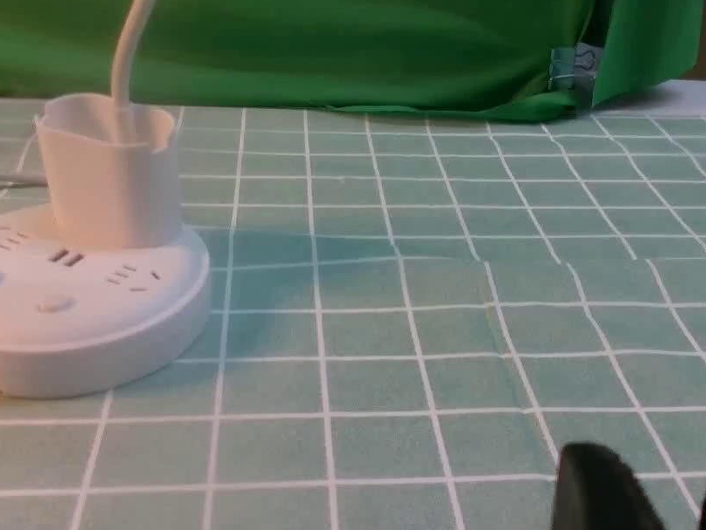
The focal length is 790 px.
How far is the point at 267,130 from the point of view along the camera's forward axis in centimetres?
60.5

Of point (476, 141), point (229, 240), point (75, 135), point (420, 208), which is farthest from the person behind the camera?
point (476, 141)

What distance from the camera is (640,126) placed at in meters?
0.651

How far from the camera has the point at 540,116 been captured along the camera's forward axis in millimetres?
643

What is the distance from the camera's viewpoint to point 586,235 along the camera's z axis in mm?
497

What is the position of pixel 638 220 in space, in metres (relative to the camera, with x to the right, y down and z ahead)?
(0.187, -0.029, 0.519)

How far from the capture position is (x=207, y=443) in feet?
1.087

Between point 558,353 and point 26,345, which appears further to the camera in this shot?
point 558,353

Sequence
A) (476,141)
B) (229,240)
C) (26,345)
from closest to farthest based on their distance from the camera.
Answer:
(26,345) → (229,240) → (476,141)

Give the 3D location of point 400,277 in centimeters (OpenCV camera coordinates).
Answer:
(2.7, 0.7, 44.5)

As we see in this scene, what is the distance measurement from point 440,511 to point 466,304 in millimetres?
142

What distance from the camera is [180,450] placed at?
12.90 inches

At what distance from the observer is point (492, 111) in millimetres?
641

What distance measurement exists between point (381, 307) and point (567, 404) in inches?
4.30

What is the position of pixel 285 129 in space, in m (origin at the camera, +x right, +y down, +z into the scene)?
(-0.051, -0.104, 0.607)

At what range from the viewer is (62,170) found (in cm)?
38.7

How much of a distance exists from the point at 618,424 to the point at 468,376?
0.071 meters

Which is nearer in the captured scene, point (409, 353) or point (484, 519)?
point (484, 519)

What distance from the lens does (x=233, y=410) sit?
34.9 cm

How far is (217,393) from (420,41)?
375mm

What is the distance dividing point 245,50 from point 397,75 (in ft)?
0.401

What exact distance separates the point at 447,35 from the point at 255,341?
34.3 centimetres
